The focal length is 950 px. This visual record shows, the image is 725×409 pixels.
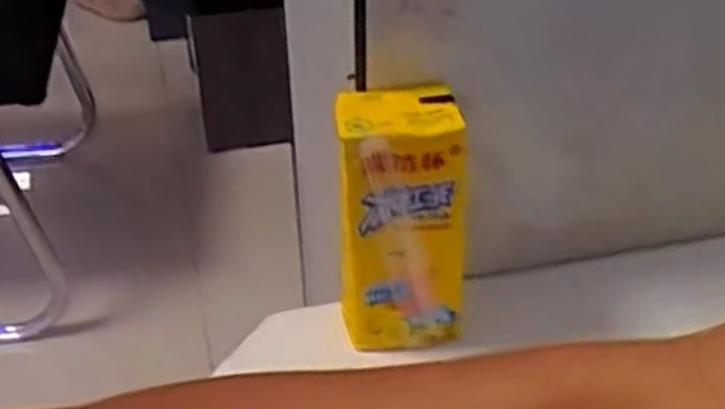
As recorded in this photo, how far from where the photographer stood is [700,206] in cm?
52.2

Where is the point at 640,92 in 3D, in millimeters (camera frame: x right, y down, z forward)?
(145, -59, 490)

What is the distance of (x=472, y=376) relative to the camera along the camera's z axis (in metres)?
0.301

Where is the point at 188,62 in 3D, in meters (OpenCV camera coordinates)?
(-0.412, -0.336, 2.270)

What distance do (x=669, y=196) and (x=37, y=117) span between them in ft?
5.654

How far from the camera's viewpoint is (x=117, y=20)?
248.5 cm

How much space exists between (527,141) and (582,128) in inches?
1.21

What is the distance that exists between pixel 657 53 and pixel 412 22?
13.7cm

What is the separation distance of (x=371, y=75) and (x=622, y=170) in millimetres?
162

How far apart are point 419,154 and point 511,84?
0.287 feet

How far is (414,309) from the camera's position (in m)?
0.468

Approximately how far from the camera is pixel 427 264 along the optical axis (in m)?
0.453

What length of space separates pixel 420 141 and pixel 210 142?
1679 millimetres

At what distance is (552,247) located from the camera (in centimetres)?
52.9

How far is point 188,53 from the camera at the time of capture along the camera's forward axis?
7.562 ft

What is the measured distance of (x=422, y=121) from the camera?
41.2cm

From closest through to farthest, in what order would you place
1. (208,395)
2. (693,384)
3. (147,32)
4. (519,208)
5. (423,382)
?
1. (693,384)
2. (423,382)
3. (208,395)
4. (519,208)
5. (147,32)

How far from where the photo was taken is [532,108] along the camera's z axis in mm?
484

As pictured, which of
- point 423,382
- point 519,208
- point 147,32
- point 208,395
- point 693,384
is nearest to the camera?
point 693,384

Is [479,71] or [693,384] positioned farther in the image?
[479,71]

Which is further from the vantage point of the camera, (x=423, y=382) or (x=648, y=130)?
(x=648, y=130)

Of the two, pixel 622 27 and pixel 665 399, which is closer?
pixel 665 399

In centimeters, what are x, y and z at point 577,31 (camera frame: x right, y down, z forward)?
(10.5, -8.4, 45.9)
